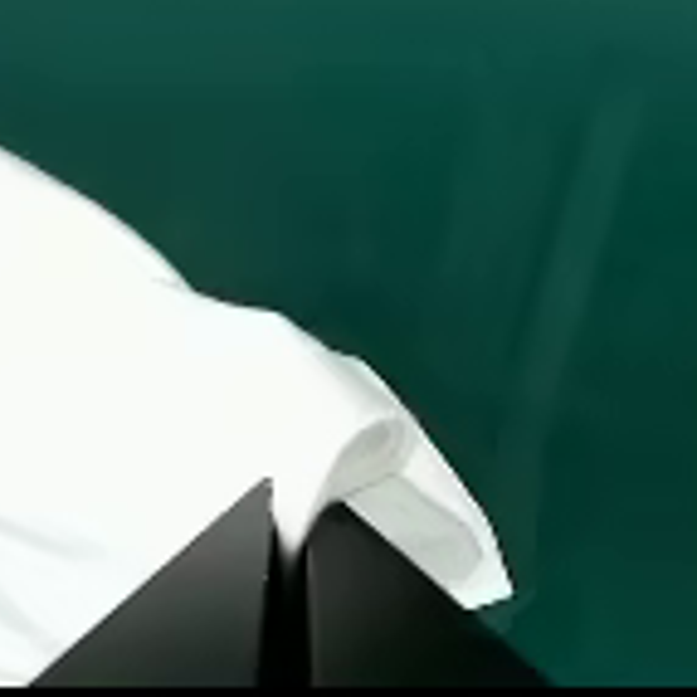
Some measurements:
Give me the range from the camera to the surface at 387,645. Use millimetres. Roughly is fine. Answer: Approximately 114 mm.
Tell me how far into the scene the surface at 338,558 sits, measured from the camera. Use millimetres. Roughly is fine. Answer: Approximately 138 mm.
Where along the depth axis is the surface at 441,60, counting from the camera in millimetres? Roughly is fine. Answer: Approximately 434 mm.
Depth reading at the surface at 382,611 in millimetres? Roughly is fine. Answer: Approximately 122 mm.
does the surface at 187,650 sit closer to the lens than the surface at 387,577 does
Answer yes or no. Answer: Yes.
